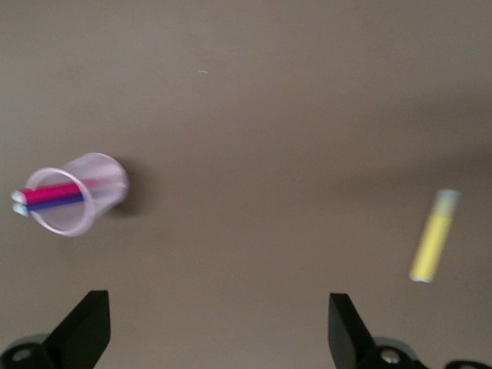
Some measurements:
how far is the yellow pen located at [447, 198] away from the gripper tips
41.1 cm
